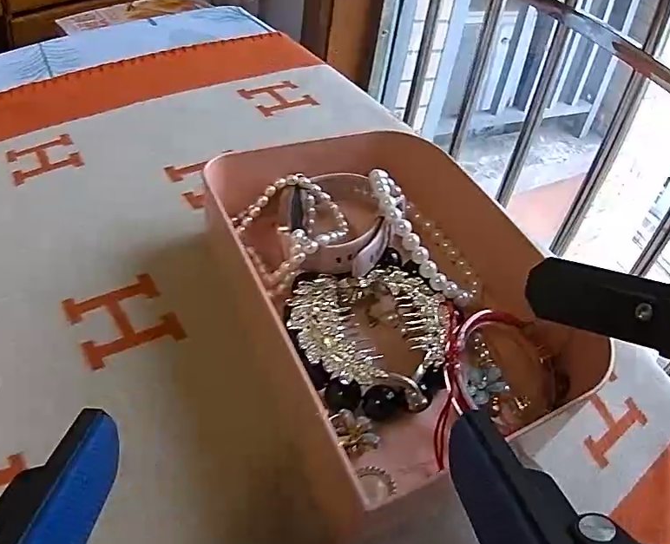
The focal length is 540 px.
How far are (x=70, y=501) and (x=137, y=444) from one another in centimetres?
11.7

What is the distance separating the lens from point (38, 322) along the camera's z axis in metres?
0.221

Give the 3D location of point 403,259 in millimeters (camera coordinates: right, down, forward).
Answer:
(34, -6, 265)

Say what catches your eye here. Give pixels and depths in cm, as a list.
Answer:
- gold comb-shaped hairpiece (351,321): 22.1 cm
- pink tray (471,199): 26.5 cm

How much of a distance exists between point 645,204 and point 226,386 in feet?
1.858

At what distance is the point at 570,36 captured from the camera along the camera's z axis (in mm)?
572

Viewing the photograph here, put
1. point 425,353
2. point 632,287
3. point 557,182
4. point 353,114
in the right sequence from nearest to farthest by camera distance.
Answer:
point 632,287 → point 425,353 → point 353,114 → point 557,182

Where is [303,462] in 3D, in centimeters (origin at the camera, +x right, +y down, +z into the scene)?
(-1.1, 7.4, 19.8)

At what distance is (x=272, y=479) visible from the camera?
192mm

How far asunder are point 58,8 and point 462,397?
0.971 metres

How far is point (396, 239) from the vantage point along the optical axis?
0.269m

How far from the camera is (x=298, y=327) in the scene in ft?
0.708

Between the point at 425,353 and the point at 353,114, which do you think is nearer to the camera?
the point at 425,353

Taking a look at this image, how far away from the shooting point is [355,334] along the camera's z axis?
21.7 centimetres

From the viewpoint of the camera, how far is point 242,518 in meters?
0.179

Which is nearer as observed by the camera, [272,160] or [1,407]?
[1,407]

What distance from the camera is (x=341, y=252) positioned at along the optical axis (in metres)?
0.240

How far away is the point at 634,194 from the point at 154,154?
55.1 cm
